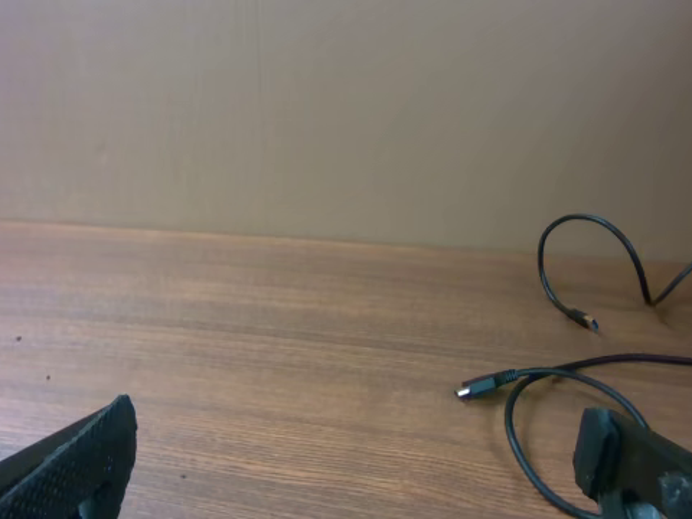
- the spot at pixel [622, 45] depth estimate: 492 mm
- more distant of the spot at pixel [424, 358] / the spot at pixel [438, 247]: the spot at pixel [438, 247]
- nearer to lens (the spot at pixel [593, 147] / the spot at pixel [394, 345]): the spot at pixel [394, 345]
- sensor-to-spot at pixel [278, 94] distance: 581 mm
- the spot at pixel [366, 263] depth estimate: 591 mm
